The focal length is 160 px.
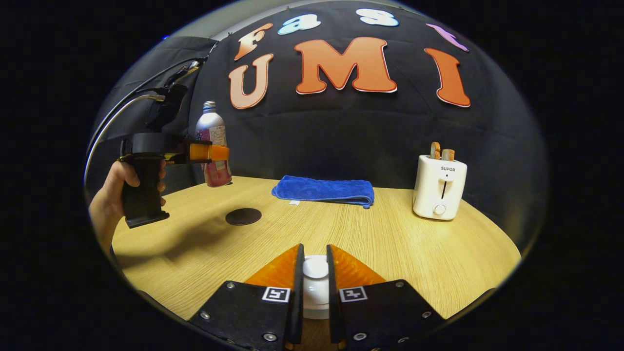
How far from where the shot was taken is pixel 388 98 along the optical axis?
1.332 feet

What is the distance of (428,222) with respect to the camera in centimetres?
28.3

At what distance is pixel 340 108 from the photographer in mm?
482

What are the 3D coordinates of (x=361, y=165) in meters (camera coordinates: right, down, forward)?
(0.175, -0.057, 0.534)

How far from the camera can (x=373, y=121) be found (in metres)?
0.46

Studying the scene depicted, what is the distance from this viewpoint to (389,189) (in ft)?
1.71

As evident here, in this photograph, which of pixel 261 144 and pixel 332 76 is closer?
pixel 332 76

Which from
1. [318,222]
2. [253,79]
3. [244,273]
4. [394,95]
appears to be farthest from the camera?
[253,79]

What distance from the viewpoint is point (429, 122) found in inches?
14.98

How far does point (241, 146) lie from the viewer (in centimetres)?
68.6

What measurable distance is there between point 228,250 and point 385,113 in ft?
1.95

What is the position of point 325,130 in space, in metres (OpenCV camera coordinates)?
(0.047, -0.200, 0.531)

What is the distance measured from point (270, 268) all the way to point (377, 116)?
1.743 ft

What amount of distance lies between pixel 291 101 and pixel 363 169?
0.40 meters

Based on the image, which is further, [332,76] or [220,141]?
[332,76]

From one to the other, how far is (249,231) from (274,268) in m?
0.23

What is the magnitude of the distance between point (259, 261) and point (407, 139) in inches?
21.83

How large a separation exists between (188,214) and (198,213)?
0.04m

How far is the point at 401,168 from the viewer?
1.590 feet

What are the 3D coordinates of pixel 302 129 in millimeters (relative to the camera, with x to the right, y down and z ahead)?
(-39, -215, 558)

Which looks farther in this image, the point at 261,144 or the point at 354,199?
the point at 261,144

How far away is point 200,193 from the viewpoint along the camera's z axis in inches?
20.72

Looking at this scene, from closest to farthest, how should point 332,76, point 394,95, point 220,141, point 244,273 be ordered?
1. point 244,273
2. point 220,141
3. point 394,95
4. point 332,76
